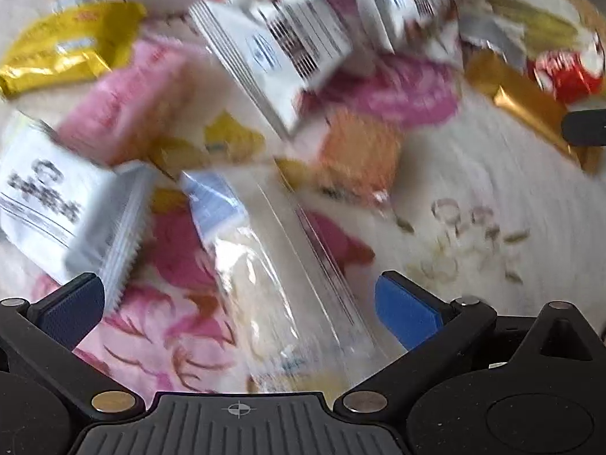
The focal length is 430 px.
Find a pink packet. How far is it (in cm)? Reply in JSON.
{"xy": [131, 107], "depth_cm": 19.3}
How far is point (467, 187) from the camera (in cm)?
19.8
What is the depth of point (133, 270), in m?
0.173
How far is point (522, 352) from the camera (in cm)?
6.5
